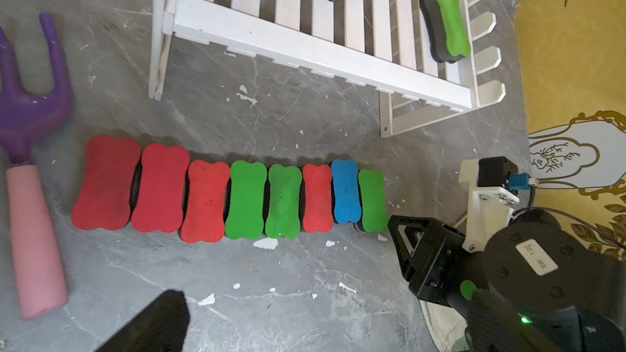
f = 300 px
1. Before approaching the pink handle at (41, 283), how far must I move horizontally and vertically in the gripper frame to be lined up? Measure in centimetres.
Shift 19.8 cm to the left and 9.3 cm down.
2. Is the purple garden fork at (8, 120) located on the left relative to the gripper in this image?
yes
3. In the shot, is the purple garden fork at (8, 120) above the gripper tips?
Yes.
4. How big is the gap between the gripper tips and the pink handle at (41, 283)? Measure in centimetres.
That's about 23.4 cm.
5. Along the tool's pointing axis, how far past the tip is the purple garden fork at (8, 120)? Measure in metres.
Roughly 0.148 m.
